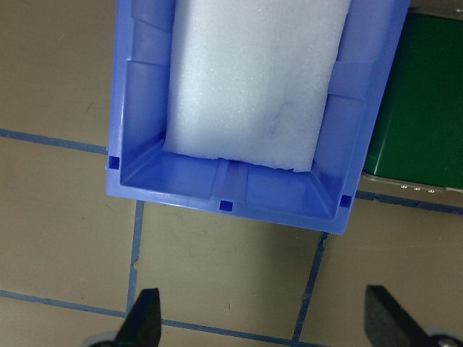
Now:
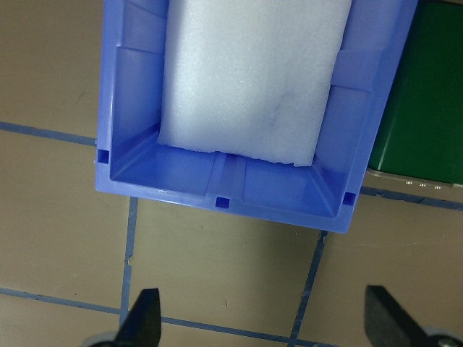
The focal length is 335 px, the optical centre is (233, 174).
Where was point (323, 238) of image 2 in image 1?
[323, 242]
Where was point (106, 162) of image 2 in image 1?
[117, 168]
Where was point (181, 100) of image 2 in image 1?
[185, 109]
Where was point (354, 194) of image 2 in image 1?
[350, 197]
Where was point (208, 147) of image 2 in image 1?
[211, 153]
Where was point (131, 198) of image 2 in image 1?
[137, 203]
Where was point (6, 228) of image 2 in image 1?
[16, 233]
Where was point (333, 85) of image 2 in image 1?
[329, 94]
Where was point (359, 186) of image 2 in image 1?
[354, 189]
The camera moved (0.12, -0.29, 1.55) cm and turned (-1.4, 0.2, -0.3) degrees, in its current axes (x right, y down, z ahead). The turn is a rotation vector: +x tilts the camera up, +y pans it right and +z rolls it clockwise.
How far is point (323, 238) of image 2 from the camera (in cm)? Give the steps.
In image 1: (323, 242)
Lens distortion: small
Without the rotation = (323, 242) rotated by (1.4, -0.2, 0.3) degrees = (321, 234)
Shift in y = 234 - 238 = -4 px, too small to triangulate
Depth by eye ~ 41.0 cm
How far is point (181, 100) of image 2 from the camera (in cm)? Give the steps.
In image 1: (185, 109)
Lens distortion: small
Without the rotation = (185, 109) rotated by (1.4, -0.2, 0.3) degrees = (184, 100)
Shift in x = 184 - 181 = 3 px, too small to triangulate
Depth by eye ~ 33.3 cm
